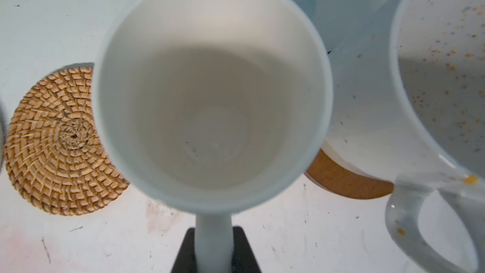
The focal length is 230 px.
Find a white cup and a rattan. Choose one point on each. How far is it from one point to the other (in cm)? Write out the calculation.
White cup: pixel (446, 71), depth ≈ 14.0 cm
Rattan: pixel (63, 174), depth ≈ 17.4 cm
Difference across the image ≈ 26.6 cm
Depth difference = 17.4 - 14.0 = 3.4 cm
Straight-line distance = √(difference across the image² + depth difference²) = √(26.6² + 3.4²) = 26.8 cm
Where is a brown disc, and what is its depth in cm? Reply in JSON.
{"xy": [347, 184], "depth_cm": 17.0}
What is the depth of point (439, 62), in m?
0.142
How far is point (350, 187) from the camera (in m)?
0.170
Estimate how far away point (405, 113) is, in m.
0.082
